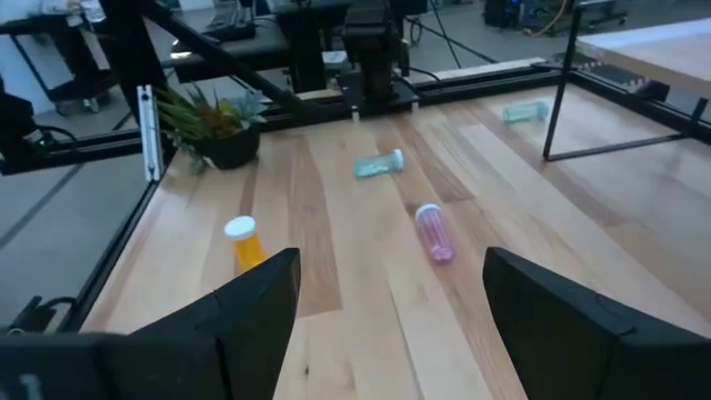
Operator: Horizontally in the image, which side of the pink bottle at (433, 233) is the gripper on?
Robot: left
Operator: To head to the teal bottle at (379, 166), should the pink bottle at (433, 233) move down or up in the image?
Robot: up
